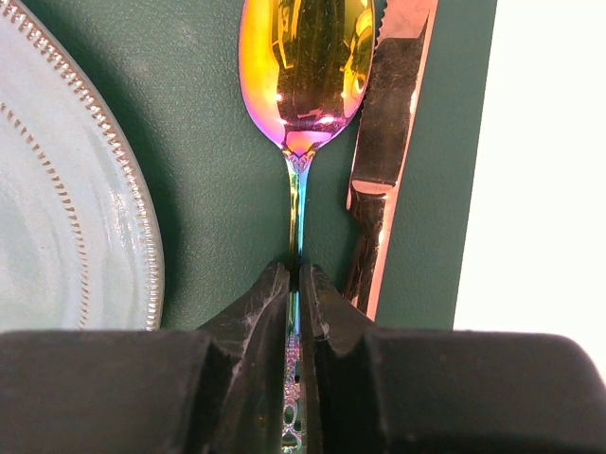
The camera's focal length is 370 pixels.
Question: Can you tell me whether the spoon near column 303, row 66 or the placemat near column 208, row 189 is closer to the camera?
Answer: The spoon

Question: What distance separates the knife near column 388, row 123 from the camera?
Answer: 13.7 cm

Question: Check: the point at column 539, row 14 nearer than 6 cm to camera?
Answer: No

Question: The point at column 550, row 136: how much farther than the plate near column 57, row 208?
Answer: 2.4 cm

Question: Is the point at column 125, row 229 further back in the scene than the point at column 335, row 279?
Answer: No

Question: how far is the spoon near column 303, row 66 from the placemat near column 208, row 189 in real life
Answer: 5.6 cm

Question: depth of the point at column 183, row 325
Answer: 15.6 cm

